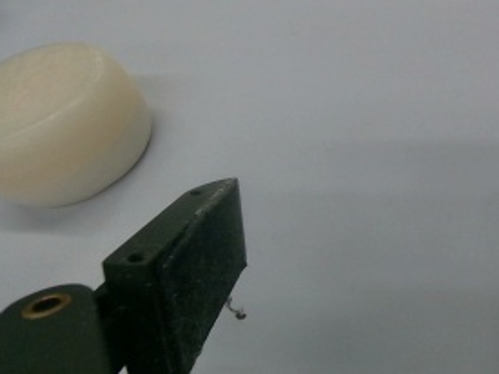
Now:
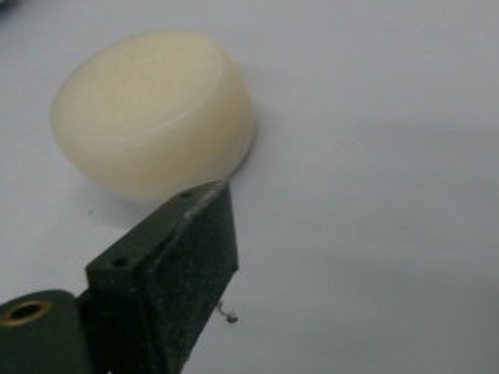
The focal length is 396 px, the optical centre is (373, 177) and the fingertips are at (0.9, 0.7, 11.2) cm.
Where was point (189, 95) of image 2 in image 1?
[65, 98]
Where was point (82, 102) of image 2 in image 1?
out of view
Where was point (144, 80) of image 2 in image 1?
[25, 88]
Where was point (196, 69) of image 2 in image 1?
[77, 74]
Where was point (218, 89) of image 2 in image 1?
[96, 92]
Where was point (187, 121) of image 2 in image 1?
[60, 122]
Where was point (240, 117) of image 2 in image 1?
[124, 118]
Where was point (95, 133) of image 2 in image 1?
out of view
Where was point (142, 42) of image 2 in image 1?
[31, 54]
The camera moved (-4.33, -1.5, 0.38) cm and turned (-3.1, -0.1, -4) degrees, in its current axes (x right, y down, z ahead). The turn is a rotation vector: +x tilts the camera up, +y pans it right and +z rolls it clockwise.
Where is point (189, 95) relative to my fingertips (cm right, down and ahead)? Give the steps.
Same point in image 1: (65, 98)
Lens distortion: small
With the camera's turn undone = (65, 98) rotated by (3.1, 0.1, 4) degrees = (69, 54)
Disparity in x = 69 - 189 = -120 px
Pixels from centre = 69 - 373 = -304 px
Depth = (focal length × move right - pixels from centre × move ahead) / disparity = (396 × (-4.33) - (-304) × 0.38) / (-120) = (-1714.68 - (-115.52)) / (-120) = -1599.16 / (-120) = 13.3 cm
Right of the camera = (x - centre x) × depth / focal length = (189 - 373) × 13.3 / 396 = -6.2 cm
Down from the camera = (y - centre y) × depth / focal length = (95 - 177) × 13.3 / 396 = -2.8 cm
Offset = (right, down, depth) - fingertips = (-6.2, -2.8, 13.3) - (0.9, 0.7, 11.2) = (-7.1, -3.5, 2.1) cm
If I closed now, would that point be between the fingertips? no
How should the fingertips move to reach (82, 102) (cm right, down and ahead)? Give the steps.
Same point in image 1: out of view, so can't triangulate
Depth by eye ≈ 13.1 cm
Right of the camera = (x - centre x) × depth / focal length = (82 - 373) × 13.1 / 396 = -9.6 cm
Down from the camera = (y - centre y) × depth / focal length = (102 - 177) × 13.1 / 396 = -2.5 cm
Offset = (right, down, depth) - fingertips = (-9.6, -2.5, 13.1) - (0.9, 0.7, 11.2) = (-10.5, -3.2, 1.9) cm
If I closed now, would that point be between the fingertips? no
